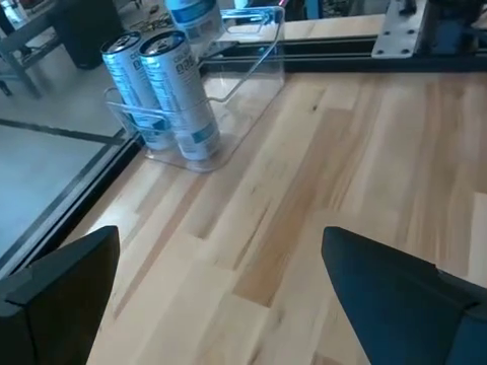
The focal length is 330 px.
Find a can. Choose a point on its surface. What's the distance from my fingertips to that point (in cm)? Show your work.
Where the fingertips would meet: at (226, 242), depth ≈ 11.0 cm
Can: at (165, 51), depth ≈ 34.3 cm
Forward = object depth - fingertip depth = 34.3 - 11.0 = 23.3 cm
Right of the fingertips ≈ -4.2 cm
Down from the fingertips ≈ -16.0 cm
Total distance = sqrt(forward^2 + right^2 + down^2) = sqrt(23.3^2 + (-4.2)^2 + (-16.0)^2) = 28.6 cm
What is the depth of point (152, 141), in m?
0.47
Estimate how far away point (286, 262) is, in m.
0.31
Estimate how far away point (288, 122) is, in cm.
45.2
